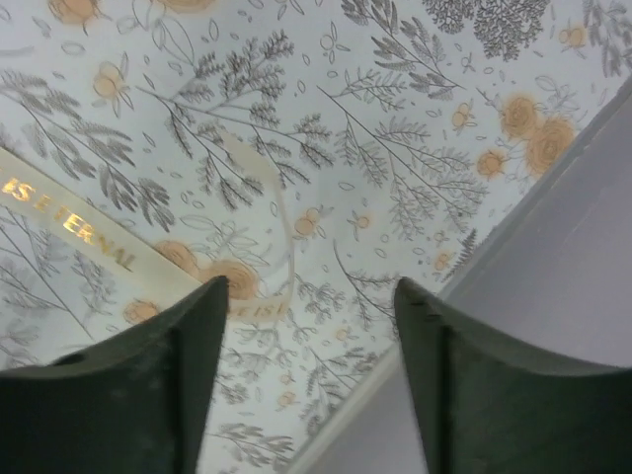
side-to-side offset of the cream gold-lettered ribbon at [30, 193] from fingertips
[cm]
Lining my fingers up with the cream gold-lettered ribbon at [30, 193] takes a sideways move of 15 cm to the left.

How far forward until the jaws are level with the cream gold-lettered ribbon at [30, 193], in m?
The cream gold-lettered ribbon at [30, 193] lies ahead of the gripper tips, along the gripper axis, by 0.07 m.

